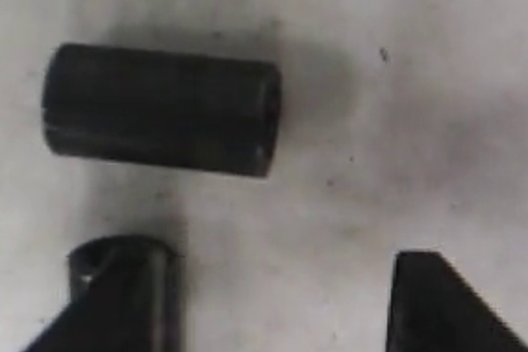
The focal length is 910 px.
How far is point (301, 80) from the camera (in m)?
0.149
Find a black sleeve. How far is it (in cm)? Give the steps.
Pixel: (160, 112)
Edge pixels: (44, 95), (278, 121)
Size in pixels = √((278 − 44)² + (121 − 95)²) = 235 px
Physical size ≈ 3.6 cm
Depth = focal length × physical size / size in pixels = 910 × 3.6 / 235 = 13.9 cm
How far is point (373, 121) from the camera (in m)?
0.148
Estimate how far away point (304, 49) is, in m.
0.148
